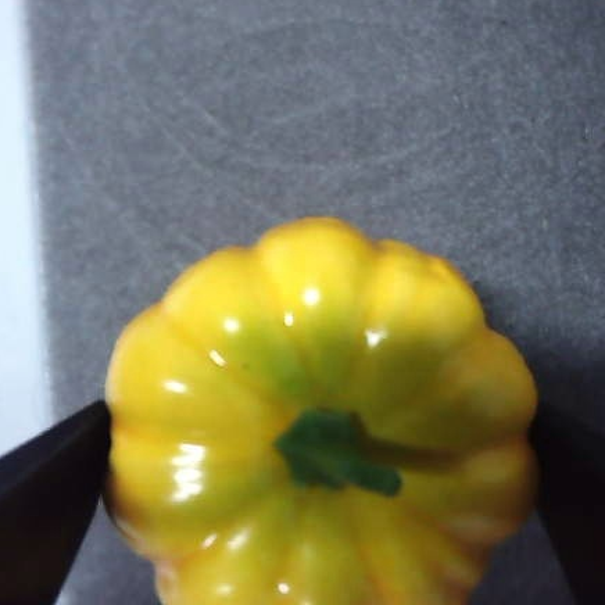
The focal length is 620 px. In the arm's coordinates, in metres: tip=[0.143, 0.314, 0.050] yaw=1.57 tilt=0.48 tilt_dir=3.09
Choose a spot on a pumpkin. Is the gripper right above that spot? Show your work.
Pumpkin: at (319, 412)
Where the gripper would land: (321, 420)
Offset right in the image ≈ -0.002 m
Offset up in the image ≈ 0.005 m
Image right, in the arm's axes = (cos(yaw), sin(yaw)) = (cos(1.57), sin(1.57)) = (0.001, 1.000)
Image up, in the arm's axes = (-sin(yaw), cos(yaw)) = (-1.000, 0.001)
Move = offset right × image right + offset up × image up = -0.002 × (0.001, 1.000) + 0.005 × (-1.000, 0.001) = (-0.005, -0.002) m
New position = tip + move = (0.143, 0.314) + (-0.005, -0.002) = (0.138, 0.312) m
Length of the move = √((-0.005)² + (-0.002)²) = 0.005 m
Lined up (within 0.02 m)? 0.005 < 0.02, so yes
